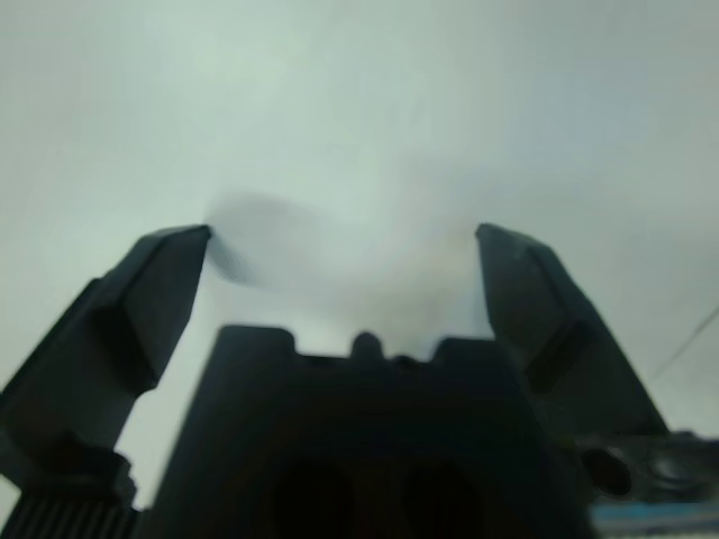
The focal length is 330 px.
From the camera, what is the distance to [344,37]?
0.102 metres

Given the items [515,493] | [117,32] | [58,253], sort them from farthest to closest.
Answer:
1. [58,253]
2. [117,32]
3. [515,493]

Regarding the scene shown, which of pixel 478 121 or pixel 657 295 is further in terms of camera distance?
pixel 657 295

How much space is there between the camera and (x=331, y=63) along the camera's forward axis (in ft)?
0.340

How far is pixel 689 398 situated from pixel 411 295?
144mm

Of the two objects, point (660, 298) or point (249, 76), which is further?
point (660, 298)

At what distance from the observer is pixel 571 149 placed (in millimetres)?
113

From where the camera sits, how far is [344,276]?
0.413ft

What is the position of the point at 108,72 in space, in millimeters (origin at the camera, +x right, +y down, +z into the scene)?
(-73, -63, 103)

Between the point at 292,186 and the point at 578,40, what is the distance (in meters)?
0.102

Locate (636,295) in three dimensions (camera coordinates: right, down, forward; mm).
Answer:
(118, 10, 131)

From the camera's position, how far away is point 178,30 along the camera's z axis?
10.0 cm

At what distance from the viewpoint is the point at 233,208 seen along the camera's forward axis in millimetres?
117

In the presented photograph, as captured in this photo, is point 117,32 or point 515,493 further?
point 117,32

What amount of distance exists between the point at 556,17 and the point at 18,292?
211 millimetres

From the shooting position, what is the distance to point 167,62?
0.337 feet

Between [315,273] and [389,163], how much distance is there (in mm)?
47

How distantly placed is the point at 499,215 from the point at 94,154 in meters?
0.141

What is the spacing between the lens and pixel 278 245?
0.121 metres

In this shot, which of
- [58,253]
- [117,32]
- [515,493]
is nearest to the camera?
[515,493]

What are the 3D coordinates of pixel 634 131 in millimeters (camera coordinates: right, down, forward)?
(101, -48, 112)

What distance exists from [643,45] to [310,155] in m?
0.114

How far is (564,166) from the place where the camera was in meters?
0.115
